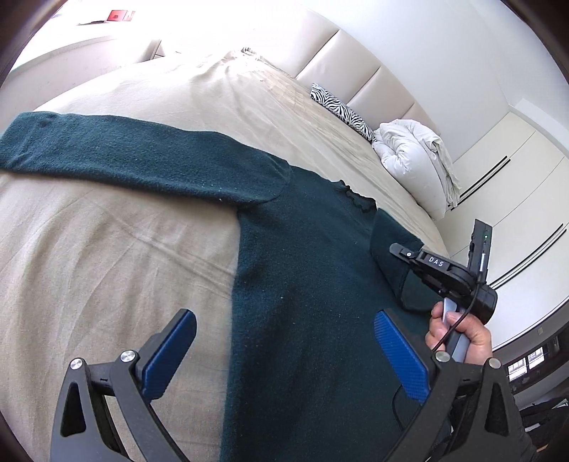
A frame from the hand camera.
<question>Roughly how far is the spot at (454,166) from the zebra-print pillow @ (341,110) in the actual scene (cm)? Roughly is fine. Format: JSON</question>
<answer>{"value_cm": 176}</answer>
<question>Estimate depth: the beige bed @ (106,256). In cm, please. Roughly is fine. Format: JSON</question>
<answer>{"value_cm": 13}</answer>
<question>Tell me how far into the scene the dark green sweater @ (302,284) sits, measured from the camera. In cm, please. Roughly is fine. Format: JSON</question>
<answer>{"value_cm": 24}</answer>
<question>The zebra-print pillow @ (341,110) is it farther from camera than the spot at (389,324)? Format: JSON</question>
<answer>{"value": true}</answer>
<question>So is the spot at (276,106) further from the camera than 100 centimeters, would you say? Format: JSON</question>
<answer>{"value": false}</answer>
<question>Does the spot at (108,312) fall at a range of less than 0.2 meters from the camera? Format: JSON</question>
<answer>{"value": true}</answer>
